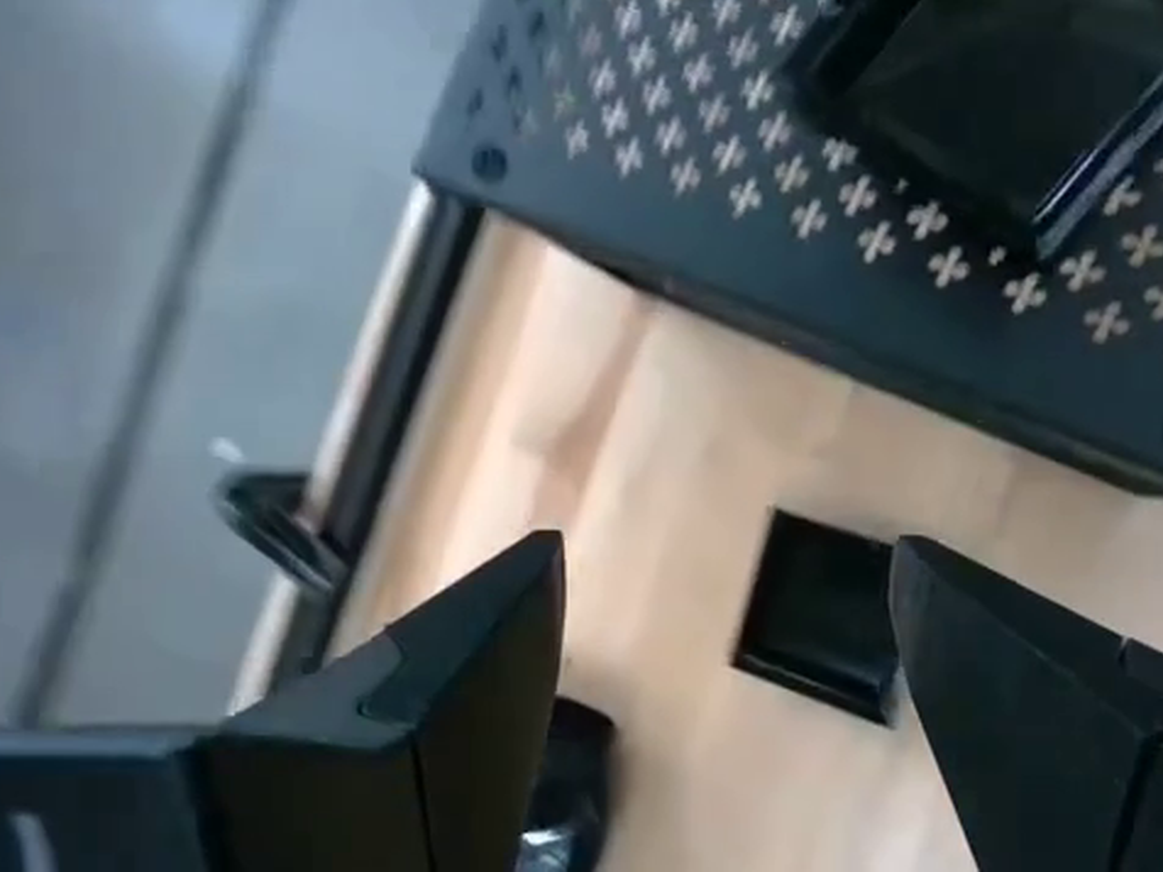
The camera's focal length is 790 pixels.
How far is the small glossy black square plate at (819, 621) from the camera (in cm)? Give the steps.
Actual size ≈ 6.1 cm
Edge pixels: (809, 694), (854, 537)
Apparent size = √((854 − 809)² + (694 − 537)²) = 163 px
Distance = focal length × actual size / apparent size = 790 × 6.1 / 163 = 29.6 cm
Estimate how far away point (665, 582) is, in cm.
32.7
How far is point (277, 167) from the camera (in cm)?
156.5
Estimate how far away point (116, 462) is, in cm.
167.1
